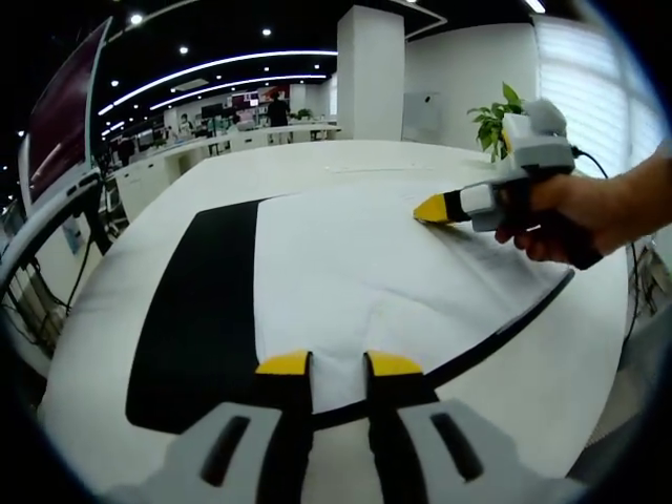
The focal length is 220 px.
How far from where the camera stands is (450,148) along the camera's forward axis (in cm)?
106.6

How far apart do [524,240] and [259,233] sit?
0.279 m

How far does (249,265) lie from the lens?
19.5cm

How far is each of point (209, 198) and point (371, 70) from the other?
279.8 centimetres

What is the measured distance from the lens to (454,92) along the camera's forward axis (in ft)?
6.985

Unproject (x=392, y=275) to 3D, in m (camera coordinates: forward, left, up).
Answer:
(0.173, -0.043, -0.019)

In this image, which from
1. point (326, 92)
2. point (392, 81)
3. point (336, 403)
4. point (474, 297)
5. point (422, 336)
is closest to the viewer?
point (336, 403)

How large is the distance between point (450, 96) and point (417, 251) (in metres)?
3.287

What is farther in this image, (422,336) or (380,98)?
(380,98)

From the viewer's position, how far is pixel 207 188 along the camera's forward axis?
1.360ft

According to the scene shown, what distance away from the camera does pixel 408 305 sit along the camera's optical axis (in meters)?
0.147

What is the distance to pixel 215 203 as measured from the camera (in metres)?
0.332

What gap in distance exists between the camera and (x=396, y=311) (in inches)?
5.65

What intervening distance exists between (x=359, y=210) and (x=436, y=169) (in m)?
0.384

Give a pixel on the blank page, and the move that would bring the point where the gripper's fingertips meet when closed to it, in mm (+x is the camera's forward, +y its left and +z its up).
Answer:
[336, 263], offset (75, 5, 49)

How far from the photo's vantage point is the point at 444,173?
496 millimetres

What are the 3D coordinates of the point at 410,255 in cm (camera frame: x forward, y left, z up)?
(19.4, -6.5, -0.4)

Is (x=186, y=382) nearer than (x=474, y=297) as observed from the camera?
Yes
